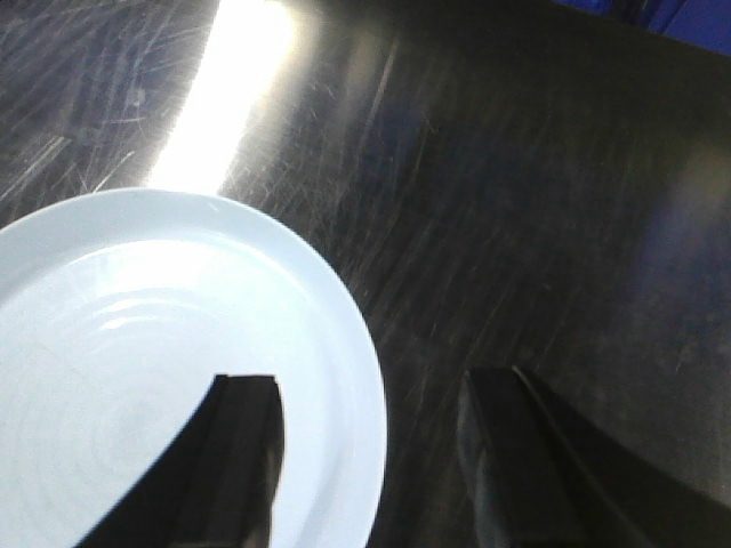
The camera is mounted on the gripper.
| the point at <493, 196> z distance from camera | 25.8 cm |
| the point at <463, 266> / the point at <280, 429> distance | 15.2 cm |
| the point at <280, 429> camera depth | 10.7 cm |
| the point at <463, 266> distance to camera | 24.4 cm |
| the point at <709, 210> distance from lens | 25.6 cm |
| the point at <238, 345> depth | 22.8 cm |
